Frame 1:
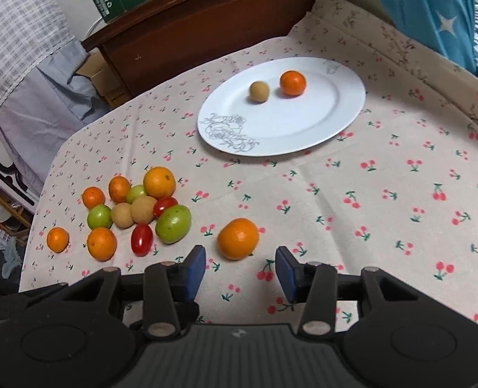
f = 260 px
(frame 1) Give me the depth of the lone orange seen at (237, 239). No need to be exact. ~18 centimetres
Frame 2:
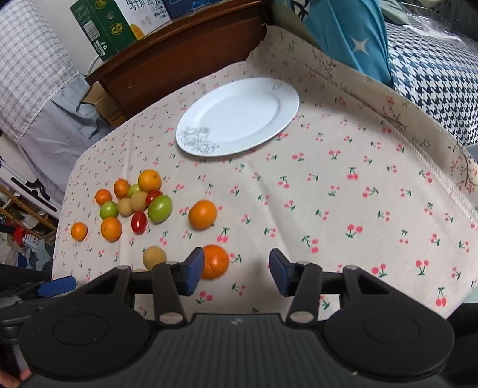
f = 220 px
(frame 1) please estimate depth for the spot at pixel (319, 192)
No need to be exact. ~21 centimetres
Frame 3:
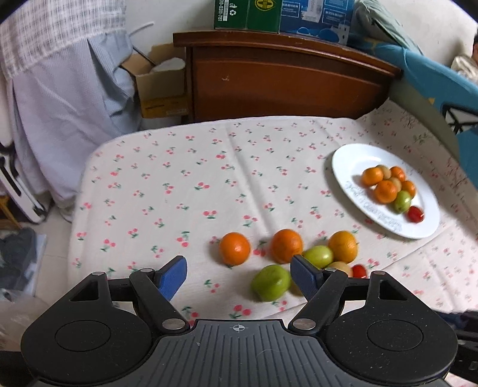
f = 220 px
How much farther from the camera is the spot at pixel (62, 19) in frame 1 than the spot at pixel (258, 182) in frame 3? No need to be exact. 26 centimetres
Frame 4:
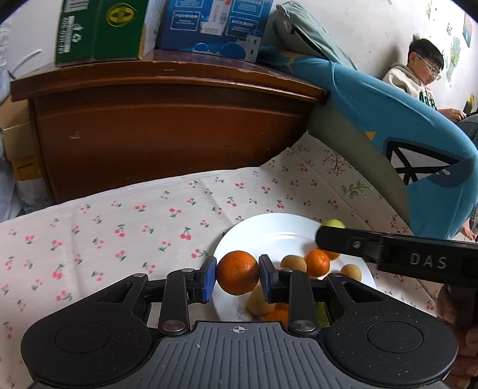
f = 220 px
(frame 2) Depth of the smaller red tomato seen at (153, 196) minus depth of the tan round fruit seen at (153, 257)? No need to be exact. ~6 centimetres
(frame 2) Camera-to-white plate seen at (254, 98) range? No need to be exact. ~35 centimetres
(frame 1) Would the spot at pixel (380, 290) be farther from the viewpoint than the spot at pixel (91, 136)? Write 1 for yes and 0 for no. 0
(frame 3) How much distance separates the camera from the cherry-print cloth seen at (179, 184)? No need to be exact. ~27 centimetres
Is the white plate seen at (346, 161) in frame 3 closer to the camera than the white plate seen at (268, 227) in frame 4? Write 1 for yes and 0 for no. 0
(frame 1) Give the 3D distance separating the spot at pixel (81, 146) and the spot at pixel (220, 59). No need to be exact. ~31 centimetres
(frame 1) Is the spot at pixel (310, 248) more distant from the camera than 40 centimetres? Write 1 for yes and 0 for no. 0
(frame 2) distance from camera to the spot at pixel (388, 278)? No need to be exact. ~15 centimetres
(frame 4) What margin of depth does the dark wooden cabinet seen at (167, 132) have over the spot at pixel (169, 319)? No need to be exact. ~23 centimetres
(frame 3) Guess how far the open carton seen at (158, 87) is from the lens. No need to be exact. ~47 centimetres
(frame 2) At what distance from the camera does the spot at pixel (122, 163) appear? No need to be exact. ~39 centimetres
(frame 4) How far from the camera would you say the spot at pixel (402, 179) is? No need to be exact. ~24 centimetres
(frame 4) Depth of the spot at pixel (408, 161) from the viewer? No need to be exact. ~23 centimetres
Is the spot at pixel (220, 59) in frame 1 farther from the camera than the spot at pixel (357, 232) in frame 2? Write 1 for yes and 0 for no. 1
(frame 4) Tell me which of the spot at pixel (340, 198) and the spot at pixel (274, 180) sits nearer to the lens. the spot at pixel (340, 198)
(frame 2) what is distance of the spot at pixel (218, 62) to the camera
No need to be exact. ~47 centimetres
